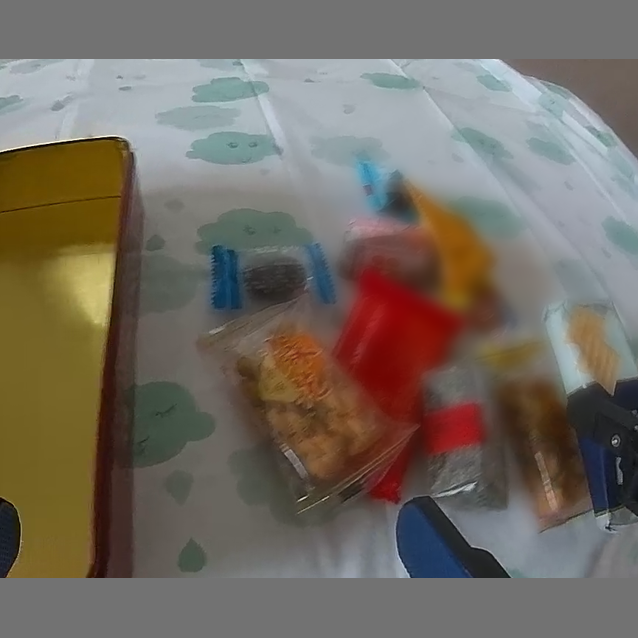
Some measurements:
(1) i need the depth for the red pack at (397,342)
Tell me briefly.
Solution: The camera is 0.224 meters from the red pack at (397,342).
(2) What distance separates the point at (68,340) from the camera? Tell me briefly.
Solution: About 0.203 meters from the camera.
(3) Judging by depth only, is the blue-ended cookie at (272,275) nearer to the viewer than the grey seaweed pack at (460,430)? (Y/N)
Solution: N.
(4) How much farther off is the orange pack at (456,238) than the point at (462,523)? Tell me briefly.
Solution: 0.046 meters more distance.
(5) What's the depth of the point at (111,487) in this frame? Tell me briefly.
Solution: I'd estimate 0.131 meters.
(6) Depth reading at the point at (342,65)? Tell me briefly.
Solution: The camera is 0.444 meters from the point at (342,65).
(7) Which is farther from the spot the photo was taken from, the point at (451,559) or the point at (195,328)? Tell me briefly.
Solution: I'd go with the point at (195,328).
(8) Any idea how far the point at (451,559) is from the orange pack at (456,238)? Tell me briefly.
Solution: Estimated: 0.184 meters.
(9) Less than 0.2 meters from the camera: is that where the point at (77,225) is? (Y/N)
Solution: N.
